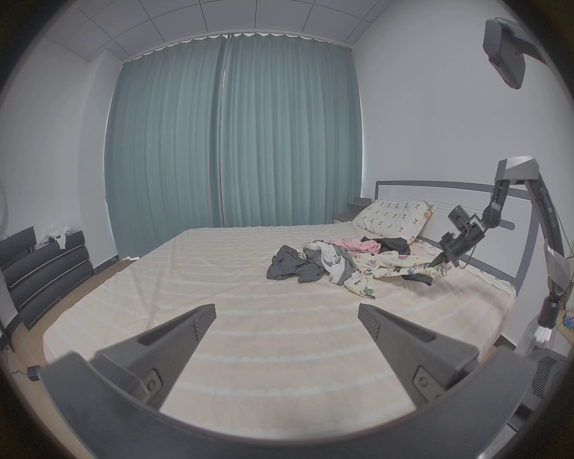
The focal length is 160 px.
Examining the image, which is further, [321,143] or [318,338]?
[321,143]

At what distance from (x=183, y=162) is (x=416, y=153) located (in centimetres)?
219.4

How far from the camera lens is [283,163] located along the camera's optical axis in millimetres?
1582

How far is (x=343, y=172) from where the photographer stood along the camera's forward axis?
1.775 metres

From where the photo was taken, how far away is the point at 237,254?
832mm

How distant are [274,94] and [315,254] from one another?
1.769m

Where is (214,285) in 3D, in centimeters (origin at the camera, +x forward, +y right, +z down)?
(53.5, -27.2, 21.4)

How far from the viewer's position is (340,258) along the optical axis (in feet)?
1.965

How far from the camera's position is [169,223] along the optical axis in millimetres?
1514

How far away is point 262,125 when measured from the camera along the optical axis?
144.1cm

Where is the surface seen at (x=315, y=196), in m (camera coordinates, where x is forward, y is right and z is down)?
(1.740, 0.336, -0.371)

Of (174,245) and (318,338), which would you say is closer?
(318,338)

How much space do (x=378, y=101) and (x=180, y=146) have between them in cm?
219.3

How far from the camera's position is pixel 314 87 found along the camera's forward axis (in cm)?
140.8

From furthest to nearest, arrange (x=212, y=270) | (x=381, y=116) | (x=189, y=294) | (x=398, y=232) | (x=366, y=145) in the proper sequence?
(x=366, y=145)
(x=381, y=116)
(x=398, y=232)
(x=212, y=270)
(x=189, y=294)

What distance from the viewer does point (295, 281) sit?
580mm

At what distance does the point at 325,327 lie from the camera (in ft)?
1.173

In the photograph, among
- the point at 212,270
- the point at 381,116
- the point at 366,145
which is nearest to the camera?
the point at 212,270

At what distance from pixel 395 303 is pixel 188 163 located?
194.3cm

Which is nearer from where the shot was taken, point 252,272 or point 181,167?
point 252,272

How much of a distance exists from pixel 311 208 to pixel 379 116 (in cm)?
130.6

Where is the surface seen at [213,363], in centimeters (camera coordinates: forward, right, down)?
(24.5, -15.5, 28.6)

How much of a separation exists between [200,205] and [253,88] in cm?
141.0
